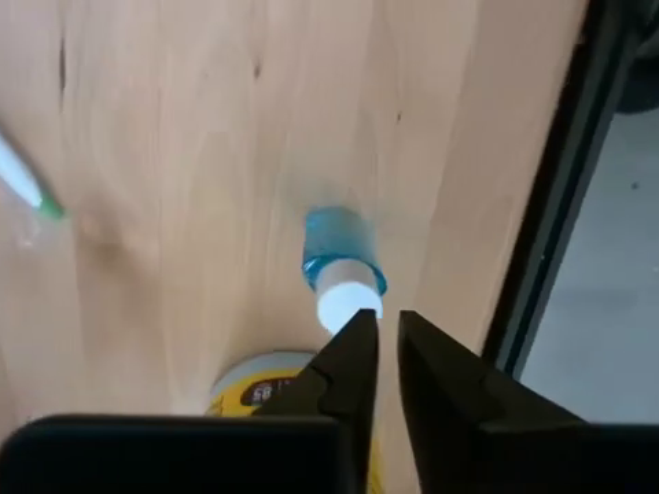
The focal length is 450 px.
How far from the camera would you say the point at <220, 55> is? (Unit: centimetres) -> It's about 20.3 centimetres away.
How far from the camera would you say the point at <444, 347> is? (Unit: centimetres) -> It's about 8.2 centimetres away.
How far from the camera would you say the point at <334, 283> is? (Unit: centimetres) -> It's about 15.2 centimetres away.
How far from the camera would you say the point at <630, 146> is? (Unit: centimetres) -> It's about 75.6 centimetres away.
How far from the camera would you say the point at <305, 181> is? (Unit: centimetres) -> It's about 22.6 centimetres away.
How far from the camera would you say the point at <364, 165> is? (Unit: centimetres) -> It's about 22.4 centimetres away.
